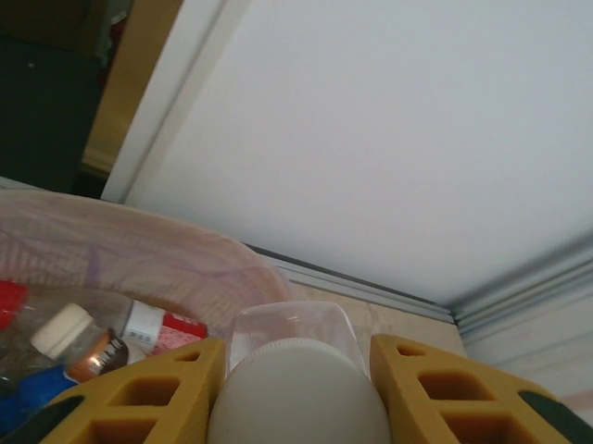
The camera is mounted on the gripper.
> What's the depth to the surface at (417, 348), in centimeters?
8 cm
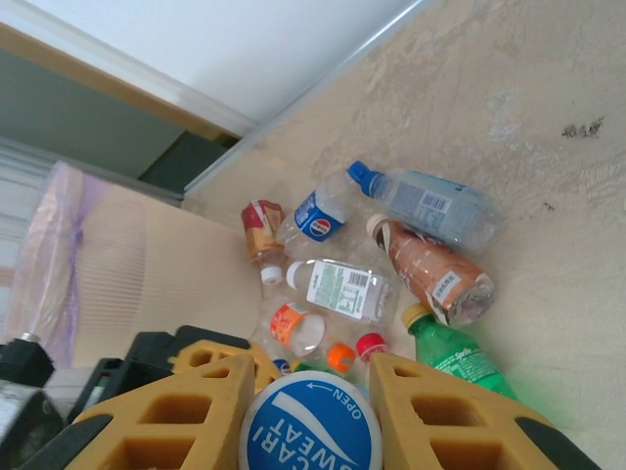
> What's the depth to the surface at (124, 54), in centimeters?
68 cm
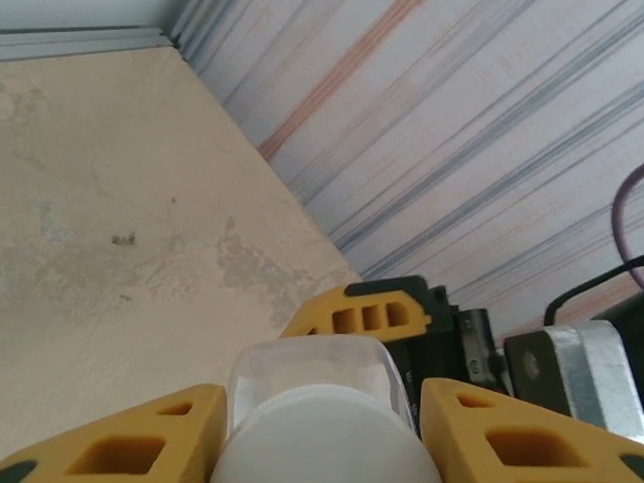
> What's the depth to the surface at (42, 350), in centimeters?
44 cm
